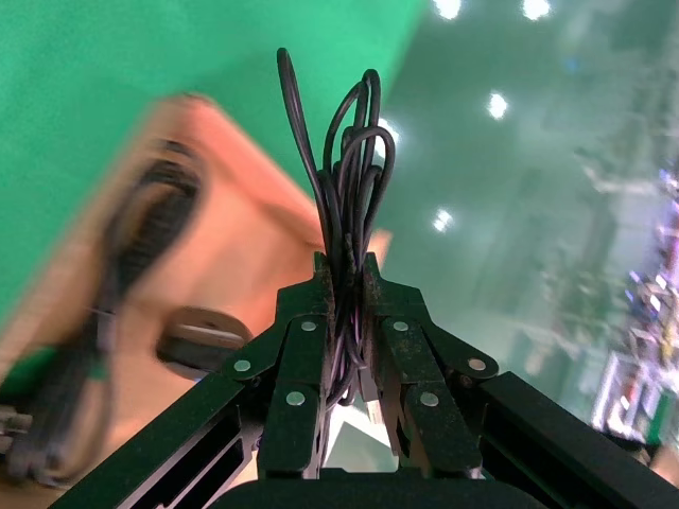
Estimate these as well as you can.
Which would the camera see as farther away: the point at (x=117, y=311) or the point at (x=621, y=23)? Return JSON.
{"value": "point at (x=621, y=23)"}
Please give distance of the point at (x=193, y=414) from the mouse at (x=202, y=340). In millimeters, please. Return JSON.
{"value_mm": 240}
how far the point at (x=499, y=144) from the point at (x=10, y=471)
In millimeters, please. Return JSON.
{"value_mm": 1541}
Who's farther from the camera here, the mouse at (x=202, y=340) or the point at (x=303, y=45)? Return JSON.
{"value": "point at (x=303, y=45)"}
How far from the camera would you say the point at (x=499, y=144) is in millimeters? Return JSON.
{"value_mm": 1533}
